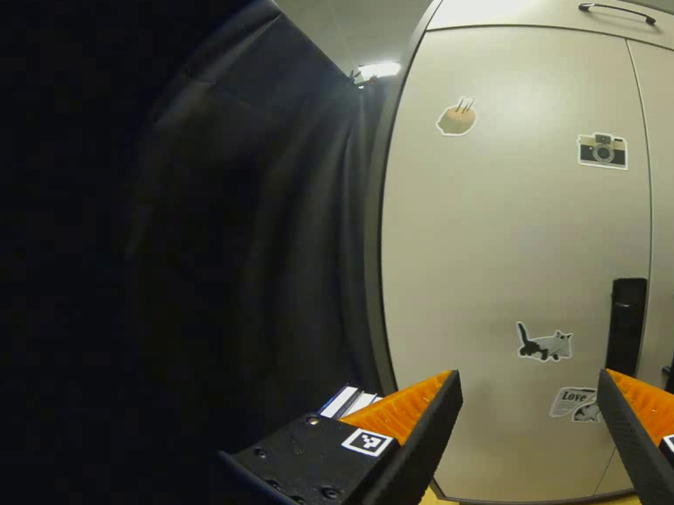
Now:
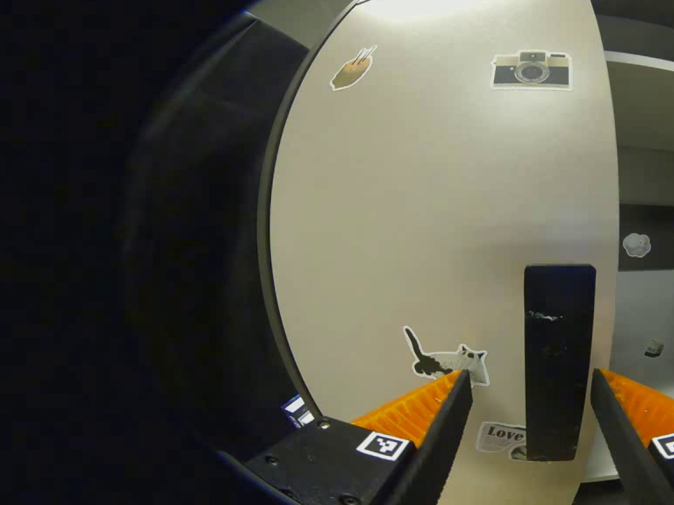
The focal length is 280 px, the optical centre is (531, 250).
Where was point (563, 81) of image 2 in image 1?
[622, 162]
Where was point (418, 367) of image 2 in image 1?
[522, 351]
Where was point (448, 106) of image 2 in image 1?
[550, 172]
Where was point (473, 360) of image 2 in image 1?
[563, 341]
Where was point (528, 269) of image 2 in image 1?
[615, 281]
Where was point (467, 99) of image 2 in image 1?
[562, 168]
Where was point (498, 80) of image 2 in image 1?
[583, 157]
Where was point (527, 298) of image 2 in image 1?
[615, 296]
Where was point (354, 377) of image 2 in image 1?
[458, 368]
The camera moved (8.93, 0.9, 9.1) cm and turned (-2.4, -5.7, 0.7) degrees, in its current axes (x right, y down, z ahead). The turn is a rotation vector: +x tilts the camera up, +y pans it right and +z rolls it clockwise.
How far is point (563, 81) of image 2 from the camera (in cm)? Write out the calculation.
Same point in image 1: (622, 162)
Lens distortion: too large to triangulate
Depth ≈ 14.0 cm
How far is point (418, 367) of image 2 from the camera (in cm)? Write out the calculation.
Same point in image 1: (522, 351)
Lens distortion: too large to triangulate
Depth ≈ 15.8 cm
